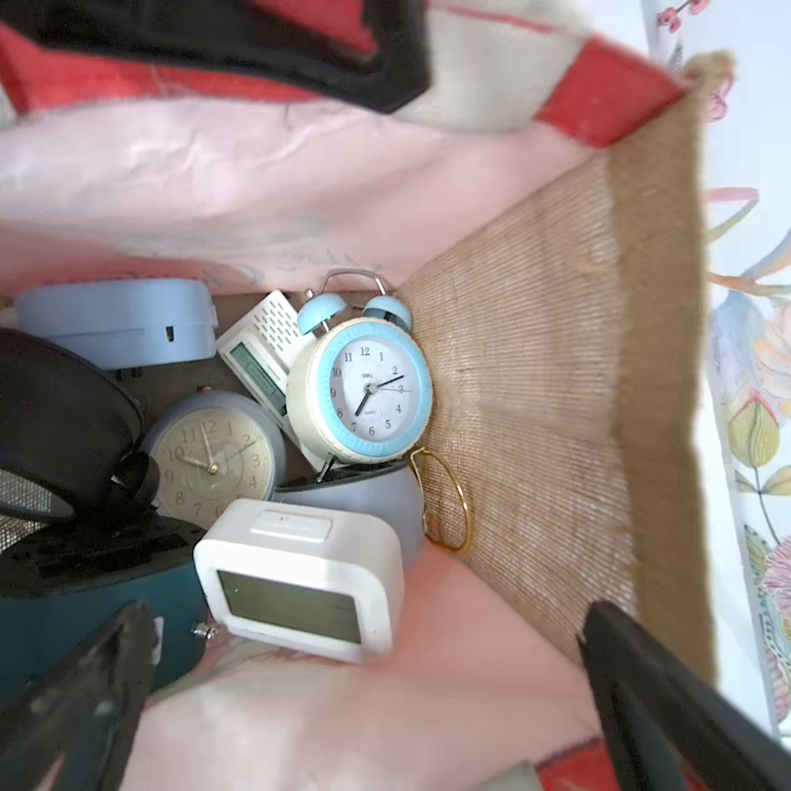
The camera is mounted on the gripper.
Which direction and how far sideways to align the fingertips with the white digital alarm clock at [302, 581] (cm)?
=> 2.5 centimeters to the left or so.
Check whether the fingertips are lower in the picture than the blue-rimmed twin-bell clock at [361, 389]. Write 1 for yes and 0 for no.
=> 1.
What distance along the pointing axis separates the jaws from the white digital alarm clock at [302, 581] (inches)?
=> The white digital alarm clock at [302, 581] is 2.1 inches ahead.
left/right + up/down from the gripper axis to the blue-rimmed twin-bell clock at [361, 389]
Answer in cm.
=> To line the gripper up with the blue-rimmed twin-bell clock at [361, 389] in its own frame, it should move 0.6 centimeters to the left and 3.5 centimeters down.
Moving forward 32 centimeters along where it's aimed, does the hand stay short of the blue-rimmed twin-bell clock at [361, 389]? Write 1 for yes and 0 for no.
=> 0
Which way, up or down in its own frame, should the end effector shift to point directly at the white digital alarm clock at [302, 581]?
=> For pointing at the white digital alarm clock at [302, 581], the required vertical shift in the gripper frame is down.
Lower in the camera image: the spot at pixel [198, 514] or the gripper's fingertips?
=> In the camera image, the gripper's fingertips appear lower than the spot at pixel [198, 514].
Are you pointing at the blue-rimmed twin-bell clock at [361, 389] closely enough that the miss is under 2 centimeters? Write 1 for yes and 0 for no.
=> 0
